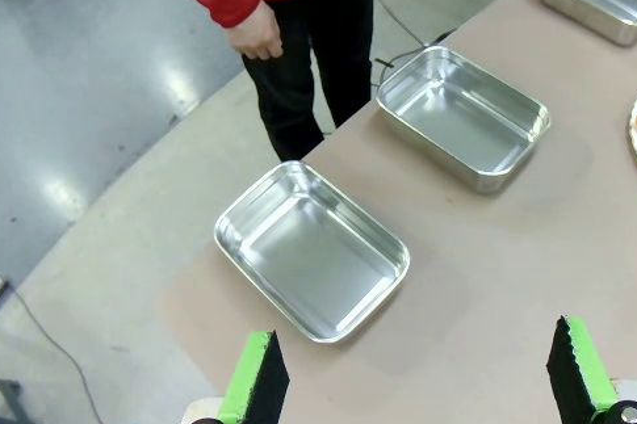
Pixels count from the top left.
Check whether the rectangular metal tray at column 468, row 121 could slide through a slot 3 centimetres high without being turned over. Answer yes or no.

No.

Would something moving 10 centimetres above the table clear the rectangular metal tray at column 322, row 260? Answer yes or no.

Yes.

